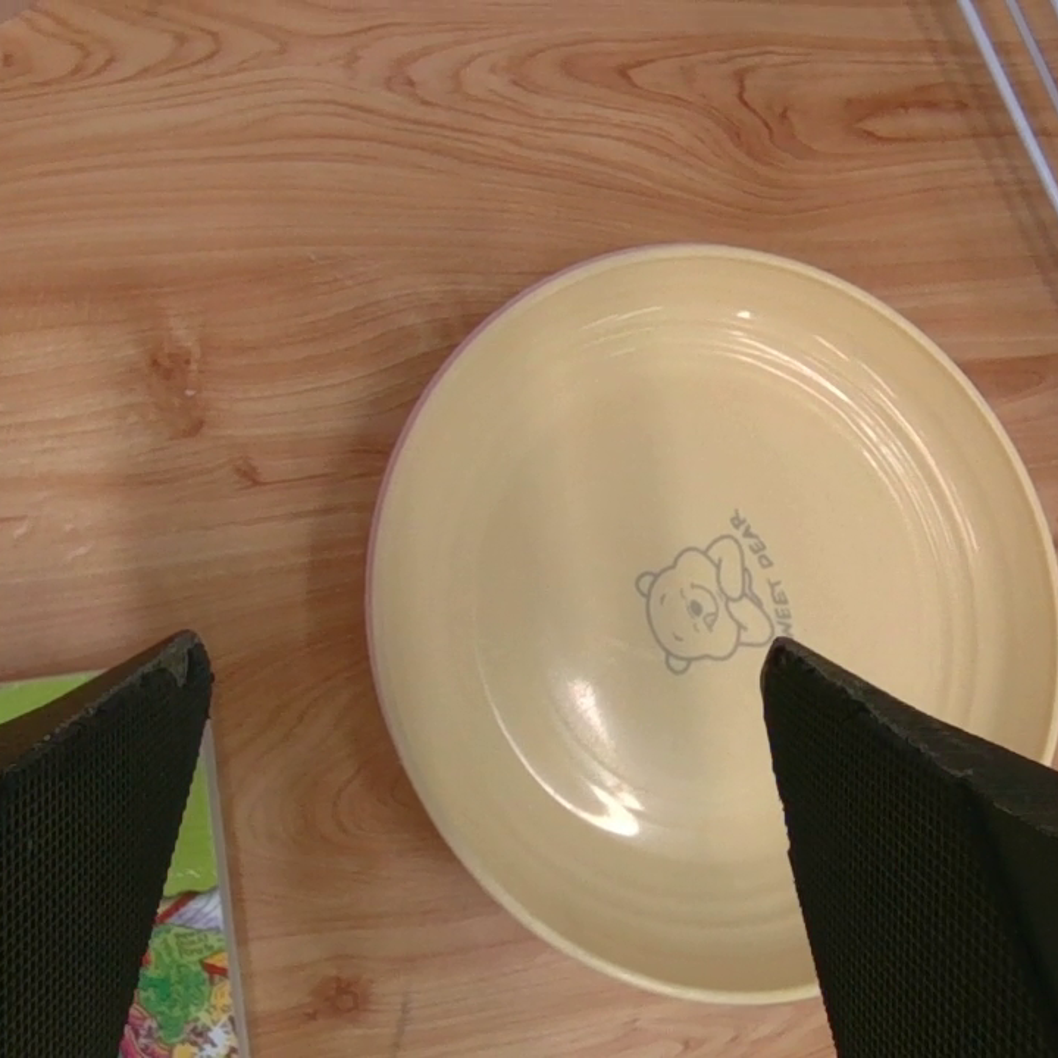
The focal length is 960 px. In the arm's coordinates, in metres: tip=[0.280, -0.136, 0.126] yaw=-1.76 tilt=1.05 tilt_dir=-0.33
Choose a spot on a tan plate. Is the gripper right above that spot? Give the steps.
Tan plate: pixel (706, 468)
Where the gripper would land: (399, 670)
Offset right in the image: about 0.091 m
Offset up in the image: about 0.060 m
Image right, in the arm's axes = (cos(yaw), sin(yaw)) = (cos(-1.76), sin(-1.76)) = (-0.188, -0.982)
Image up, in the arm's axes = (-sin(yaw), cos(yaw)) = (0.982, -0.188)
Move = offset right * image right + offset up * image up = 0.091 * (-0.188, -0.982) + 0.060 * (0.982, -0.188) = (0.042, -0.101) m
Goal = tip + move = (0.280, -0.136) + (0.042, -0.101) = (0.322, -0.237) m
Length of the move = sqrt(0.042^2 + (-0.101)^2) = 0.109 m
Lined up (within 0.02 m)? 0.109 >= 0.02, so no
